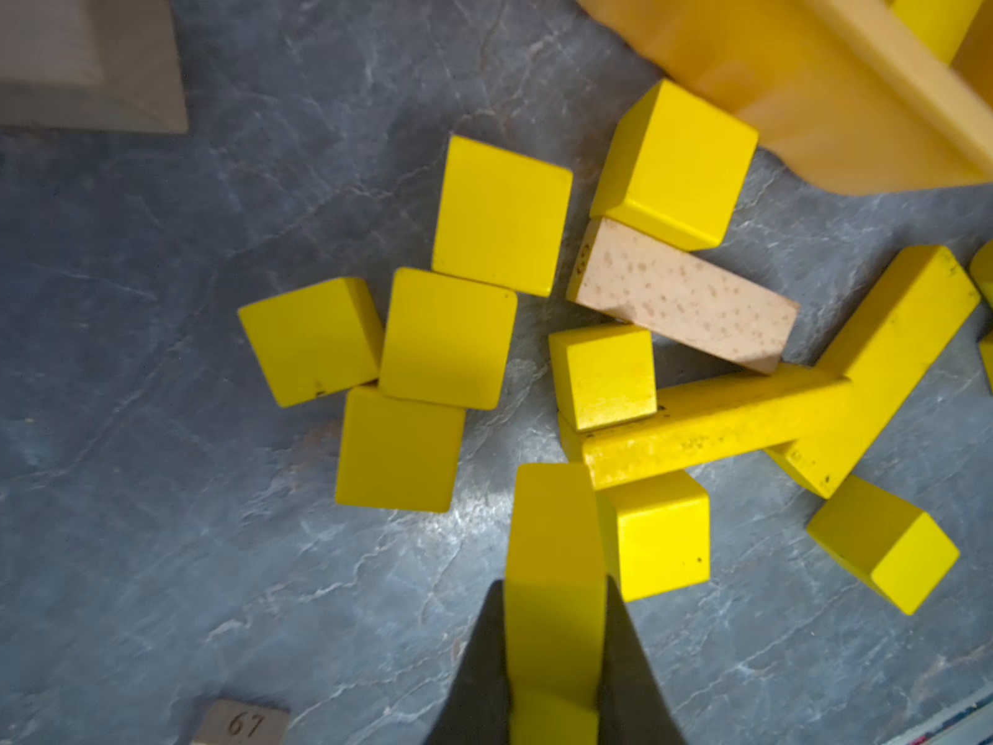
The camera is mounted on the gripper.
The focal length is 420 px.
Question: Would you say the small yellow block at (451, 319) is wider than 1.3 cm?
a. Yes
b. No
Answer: a

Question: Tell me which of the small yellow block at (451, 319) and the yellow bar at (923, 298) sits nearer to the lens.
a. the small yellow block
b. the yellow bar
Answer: a

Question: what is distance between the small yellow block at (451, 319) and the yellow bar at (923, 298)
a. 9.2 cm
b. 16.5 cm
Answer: b

